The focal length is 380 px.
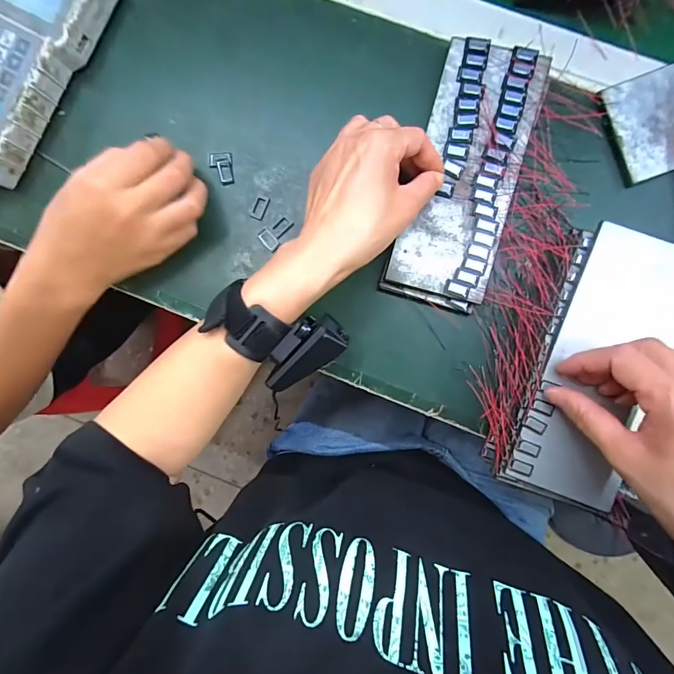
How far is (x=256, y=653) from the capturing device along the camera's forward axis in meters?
0.180

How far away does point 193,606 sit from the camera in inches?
8.42

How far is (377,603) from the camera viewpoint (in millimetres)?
212

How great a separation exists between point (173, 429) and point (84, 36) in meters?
0.342

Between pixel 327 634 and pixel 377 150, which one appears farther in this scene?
pixel 377 150

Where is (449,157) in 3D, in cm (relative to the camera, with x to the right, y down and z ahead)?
(9.2, -14.5, 31.2)

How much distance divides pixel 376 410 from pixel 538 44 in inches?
15.44

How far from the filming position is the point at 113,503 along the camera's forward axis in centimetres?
23.7

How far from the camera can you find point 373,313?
337mm

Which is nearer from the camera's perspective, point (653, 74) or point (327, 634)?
point (327, 634)

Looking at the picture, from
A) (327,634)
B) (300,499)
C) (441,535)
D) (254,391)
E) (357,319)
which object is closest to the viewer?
(327,634)

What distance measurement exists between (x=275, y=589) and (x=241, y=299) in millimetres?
170

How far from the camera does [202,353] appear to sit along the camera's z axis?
26.2cm

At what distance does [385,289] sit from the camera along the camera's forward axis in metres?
0.329

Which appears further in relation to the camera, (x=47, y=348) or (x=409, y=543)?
(x=47, y=348)

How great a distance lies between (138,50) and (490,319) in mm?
395

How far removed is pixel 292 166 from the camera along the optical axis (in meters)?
0.342

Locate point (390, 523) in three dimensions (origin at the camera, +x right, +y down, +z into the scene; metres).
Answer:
(0.037, 0.130, 0.268)

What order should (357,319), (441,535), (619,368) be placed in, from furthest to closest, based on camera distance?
(357,319) > (441,535) > (619,368)

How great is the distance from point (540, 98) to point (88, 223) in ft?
1.185

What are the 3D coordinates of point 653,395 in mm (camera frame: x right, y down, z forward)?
(179, 33, 218)

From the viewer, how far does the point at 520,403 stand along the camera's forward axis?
0.972ft

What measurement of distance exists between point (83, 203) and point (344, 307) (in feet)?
0.692
